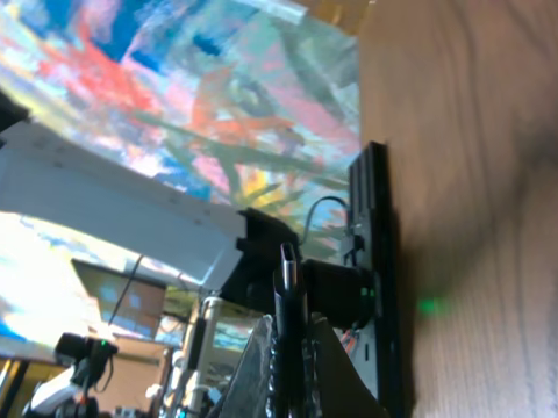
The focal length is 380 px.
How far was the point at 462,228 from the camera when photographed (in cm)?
30.8

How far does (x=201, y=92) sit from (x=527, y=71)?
763 mm

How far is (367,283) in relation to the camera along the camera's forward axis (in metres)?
0.373

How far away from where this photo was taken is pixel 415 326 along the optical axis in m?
0.334

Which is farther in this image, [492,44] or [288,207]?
[288,207]

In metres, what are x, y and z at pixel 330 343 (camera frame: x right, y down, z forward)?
(0.011, 0.027, 0.077)

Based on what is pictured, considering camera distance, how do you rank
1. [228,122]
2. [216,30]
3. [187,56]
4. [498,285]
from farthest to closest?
[228,122] > [187,56] > [216,30] > [498,285]

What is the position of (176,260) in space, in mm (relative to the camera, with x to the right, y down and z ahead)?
(-80, 40, 295)

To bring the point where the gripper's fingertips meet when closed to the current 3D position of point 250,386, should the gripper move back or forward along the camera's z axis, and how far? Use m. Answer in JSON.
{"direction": "back", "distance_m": 0.031}

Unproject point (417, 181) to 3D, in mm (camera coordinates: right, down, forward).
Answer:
(143, -28, 387)

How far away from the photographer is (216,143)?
106.6cm

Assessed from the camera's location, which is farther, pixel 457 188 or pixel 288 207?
pixel 288 207

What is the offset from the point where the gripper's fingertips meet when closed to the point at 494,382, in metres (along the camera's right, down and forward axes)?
(0.140, 0.079, 0.148)

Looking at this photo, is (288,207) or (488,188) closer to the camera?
(488,188)

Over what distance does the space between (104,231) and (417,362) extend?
0.905ft

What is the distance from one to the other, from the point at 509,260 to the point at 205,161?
0.980m

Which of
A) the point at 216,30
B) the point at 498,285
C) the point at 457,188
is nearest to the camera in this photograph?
the point at 498,285

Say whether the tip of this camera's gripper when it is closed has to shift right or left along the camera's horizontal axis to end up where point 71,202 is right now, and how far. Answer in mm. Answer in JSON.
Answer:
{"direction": "left", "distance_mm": 148}

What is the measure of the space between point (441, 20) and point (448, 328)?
339 millimetres

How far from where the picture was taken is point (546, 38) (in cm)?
27.4

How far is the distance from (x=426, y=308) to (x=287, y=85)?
673 millimetres

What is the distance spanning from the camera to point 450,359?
0.285 metres

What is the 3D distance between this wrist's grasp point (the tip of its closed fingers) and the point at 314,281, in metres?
0.269

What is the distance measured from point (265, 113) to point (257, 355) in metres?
0.922

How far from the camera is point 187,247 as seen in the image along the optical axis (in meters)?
0.295

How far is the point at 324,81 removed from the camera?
853mm

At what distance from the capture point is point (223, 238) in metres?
0.300
